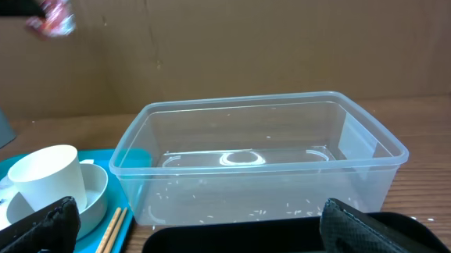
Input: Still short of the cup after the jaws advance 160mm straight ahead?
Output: yep
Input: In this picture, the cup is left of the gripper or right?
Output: left
